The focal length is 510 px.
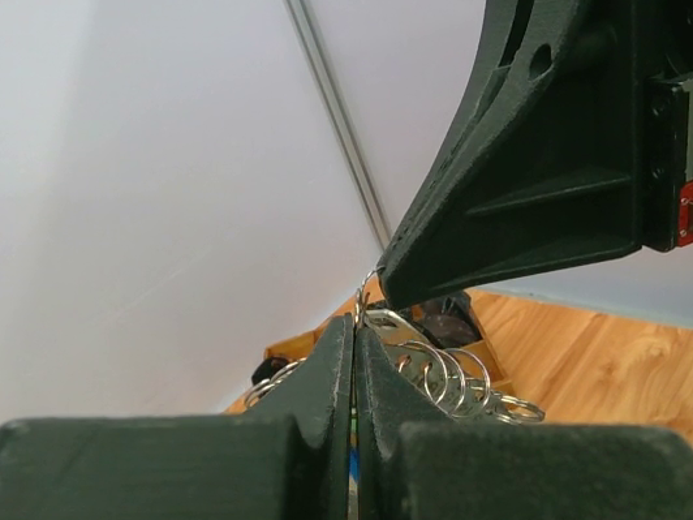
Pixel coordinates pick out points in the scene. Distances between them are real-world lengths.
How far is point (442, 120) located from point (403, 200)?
0.660 feet

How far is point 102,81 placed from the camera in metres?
0.685

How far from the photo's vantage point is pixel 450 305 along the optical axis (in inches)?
28.61

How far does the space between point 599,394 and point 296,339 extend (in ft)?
1.542

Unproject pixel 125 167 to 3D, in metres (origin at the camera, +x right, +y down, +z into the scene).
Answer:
(-0.309, -0.129, 0.718)

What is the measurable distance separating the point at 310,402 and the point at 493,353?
616 mm

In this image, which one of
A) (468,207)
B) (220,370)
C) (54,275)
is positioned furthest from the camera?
(220,370)

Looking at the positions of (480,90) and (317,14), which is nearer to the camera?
(480,90)

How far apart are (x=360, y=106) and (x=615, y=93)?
79.9 cm

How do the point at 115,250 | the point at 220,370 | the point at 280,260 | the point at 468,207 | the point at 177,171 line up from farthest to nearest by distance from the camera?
1. the point at 280,260
2. the point at 220,370
3. the point at 177,171
4. the point at 115,250
5. the point at 468,207

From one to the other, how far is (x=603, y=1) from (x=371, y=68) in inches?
29.50

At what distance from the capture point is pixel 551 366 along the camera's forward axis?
66.8cm

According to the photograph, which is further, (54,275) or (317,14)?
(317,14)

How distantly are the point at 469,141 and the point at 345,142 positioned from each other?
825mm

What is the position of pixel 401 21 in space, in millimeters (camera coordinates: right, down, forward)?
(82, -350, 750)

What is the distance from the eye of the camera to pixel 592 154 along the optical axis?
153 mm

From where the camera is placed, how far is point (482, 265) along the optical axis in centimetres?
16.0

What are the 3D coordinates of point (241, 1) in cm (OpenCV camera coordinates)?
(-16.4, -40.4, 80.4)

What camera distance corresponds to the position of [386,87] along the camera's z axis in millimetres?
842

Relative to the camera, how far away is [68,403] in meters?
0.699

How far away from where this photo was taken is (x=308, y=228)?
3.084 feet

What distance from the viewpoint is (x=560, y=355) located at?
678 mm

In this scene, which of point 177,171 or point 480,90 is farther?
point 177,171
